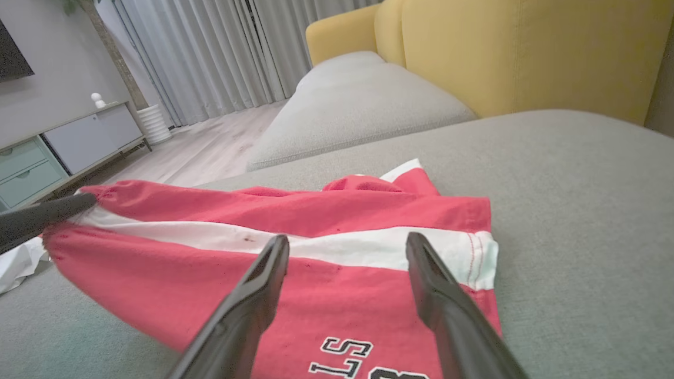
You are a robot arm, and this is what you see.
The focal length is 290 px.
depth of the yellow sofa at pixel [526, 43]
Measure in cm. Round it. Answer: I'd estimate 53 centimetres.
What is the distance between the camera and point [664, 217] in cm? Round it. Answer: About 20 centimetres from the camera.
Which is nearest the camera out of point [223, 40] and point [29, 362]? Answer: Point [29, 362] is nearer the lens.
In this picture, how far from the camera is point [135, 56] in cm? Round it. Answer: Looks like 351 centimetres.
